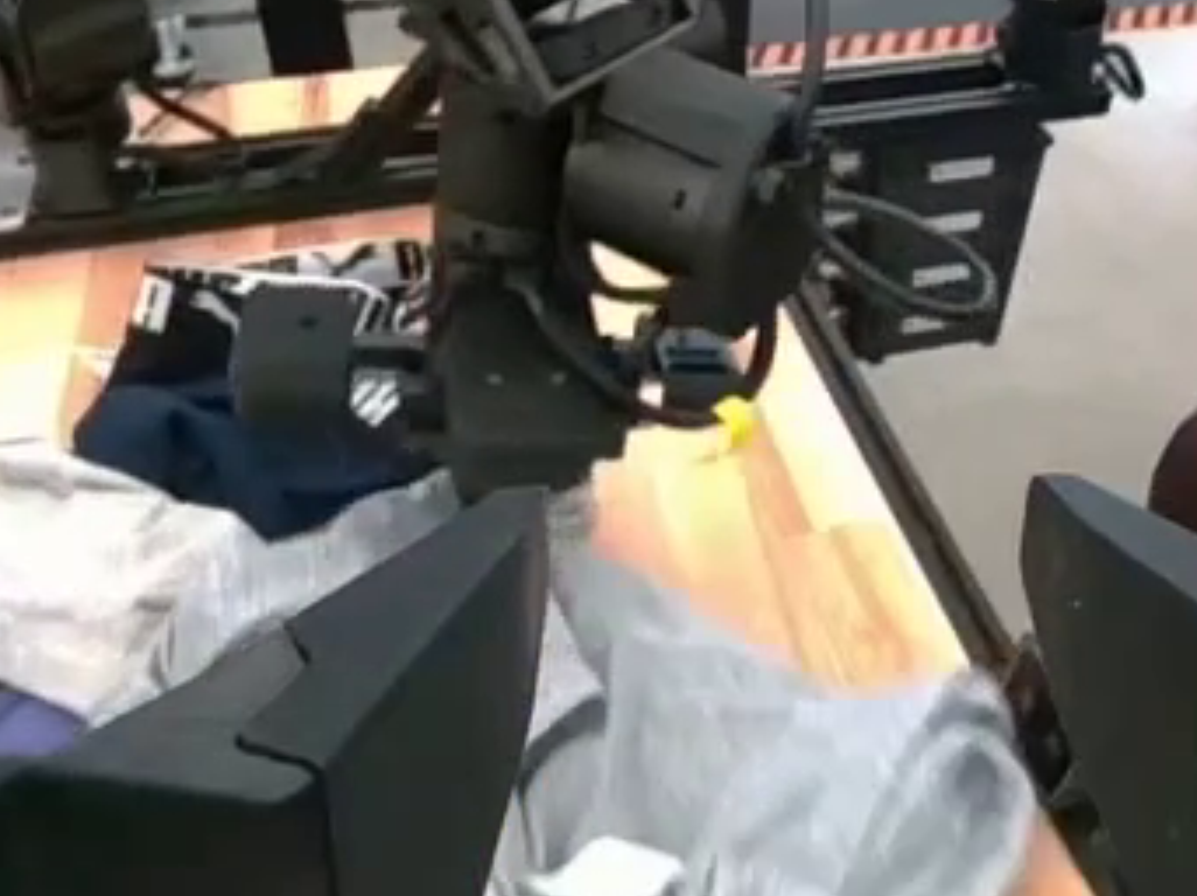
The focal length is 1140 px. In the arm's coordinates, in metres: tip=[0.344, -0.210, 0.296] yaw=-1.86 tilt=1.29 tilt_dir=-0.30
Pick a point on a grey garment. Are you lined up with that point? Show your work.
Grey garment: at (726, 764)
Going straight down, the gripper lands: below the picture
Gap right in the picture ≈ 0.006 m
Gap up in the picture ≈ 0.172 m
Picture right, in the arm's axes = (cos(yaw), sin(yaw)) = (cos(-1.86), sin(-1.86)) = (-0.285, -0.958)
Picture up, in the arm's axes = (-sin(yaw), cos(yaw)) = (0.958, -0.285)
Move = gap right * picture right + gap up * picture up = 0.006 * (-0.285, -0.958) + 0.172 * (0.958, -0.285) = (0.163, -0.055) m
Goal = tip + move = (0.344, -0.210) + (0.163, -0.055) = (0.507, -0.265) m
Length of the move = sqrt(0.163^2 + (-0.055)^2) = 0.172 m
Lined up (within 0.02 m)? 0.172 >= 0.02, so no
